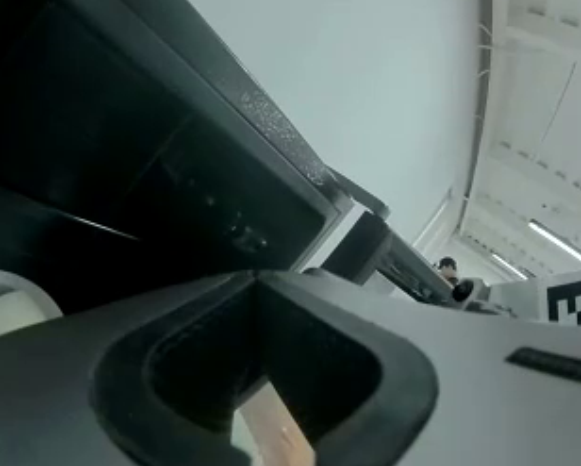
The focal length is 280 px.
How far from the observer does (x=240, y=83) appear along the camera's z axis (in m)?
0.125

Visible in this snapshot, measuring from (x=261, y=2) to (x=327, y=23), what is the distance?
26.0 centimetres

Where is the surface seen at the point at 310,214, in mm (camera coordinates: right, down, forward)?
(20, -18, 286)

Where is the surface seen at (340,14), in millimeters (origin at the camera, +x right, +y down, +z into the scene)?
(175, -653, 695)

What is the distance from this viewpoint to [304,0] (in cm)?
58.7

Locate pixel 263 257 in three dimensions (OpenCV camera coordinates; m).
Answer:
(-0.029, 0.027, 0.317)

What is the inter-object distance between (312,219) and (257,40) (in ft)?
1.794

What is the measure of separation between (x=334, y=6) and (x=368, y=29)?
8.52 inches

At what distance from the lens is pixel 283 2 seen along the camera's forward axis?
0.553m

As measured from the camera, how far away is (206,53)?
103mm

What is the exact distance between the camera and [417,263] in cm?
32.4

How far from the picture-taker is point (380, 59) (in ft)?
3.133

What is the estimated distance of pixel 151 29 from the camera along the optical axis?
0.083 meters

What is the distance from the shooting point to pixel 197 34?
9.3cm

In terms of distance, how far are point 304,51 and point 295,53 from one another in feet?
0.123

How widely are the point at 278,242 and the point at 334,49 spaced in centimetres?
76.3

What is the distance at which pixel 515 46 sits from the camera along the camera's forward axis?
1673 mm
